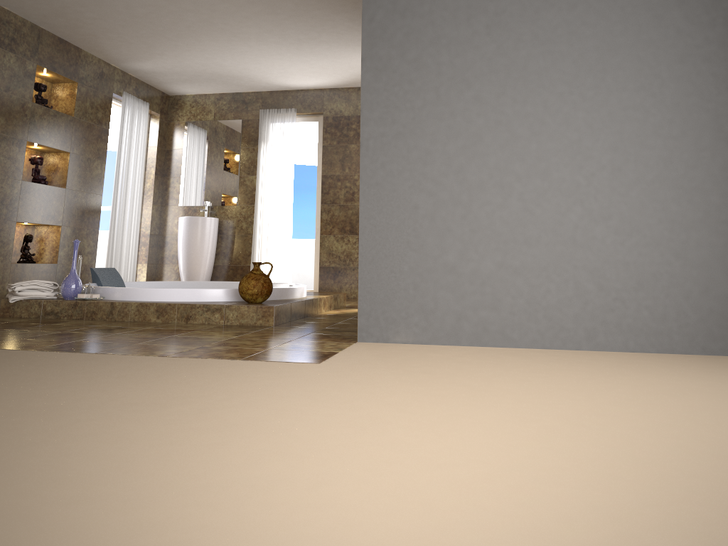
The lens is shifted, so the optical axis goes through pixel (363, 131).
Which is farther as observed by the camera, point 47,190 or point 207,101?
point 207,101

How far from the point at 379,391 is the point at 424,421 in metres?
0.38

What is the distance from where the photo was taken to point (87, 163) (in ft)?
20.6

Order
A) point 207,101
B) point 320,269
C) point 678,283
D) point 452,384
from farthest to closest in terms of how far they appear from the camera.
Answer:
point 207,101
point 320,269
point 678,283
point 452,384

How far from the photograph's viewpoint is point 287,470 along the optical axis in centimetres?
119

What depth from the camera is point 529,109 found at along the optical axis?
10.5 feet

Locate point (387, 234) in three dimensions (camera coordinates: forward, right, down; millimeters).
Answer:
(3223, 125, 538)

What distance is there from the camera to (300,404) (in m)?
1.74

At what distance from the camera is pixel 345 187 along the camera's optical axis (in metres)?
7.26

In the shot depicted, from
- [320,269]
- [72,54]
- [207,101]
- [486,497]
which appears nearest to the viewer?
[486,497]

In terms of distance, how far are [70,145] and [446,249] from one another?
4430mm

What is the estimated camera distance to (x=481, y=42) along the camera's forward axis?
334cm

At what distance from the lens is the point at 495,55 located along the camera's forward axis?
3308 mm

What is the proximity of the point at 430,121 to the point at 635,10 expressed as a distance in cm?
121

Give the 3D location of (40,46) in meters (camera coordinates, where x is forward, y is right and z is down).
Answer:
(5.68, -2.99, -0.79)

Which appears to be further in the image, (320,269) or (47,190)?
(320,269)

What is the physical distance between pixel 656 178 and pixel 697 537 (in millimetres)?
2340

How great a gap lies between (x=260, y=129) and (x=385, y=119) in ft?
14.6

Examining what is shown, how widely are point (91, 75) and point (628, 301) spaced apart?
18.2 ft

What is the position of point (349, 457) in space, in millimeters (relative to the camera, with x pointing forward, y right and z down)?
(1269, -30, 673)

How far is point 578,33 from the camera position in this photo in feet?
10.6

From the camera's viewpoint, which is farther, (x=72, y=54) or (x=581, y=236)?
(x=72, y=54)

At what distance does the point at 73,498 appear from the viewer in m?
1.03
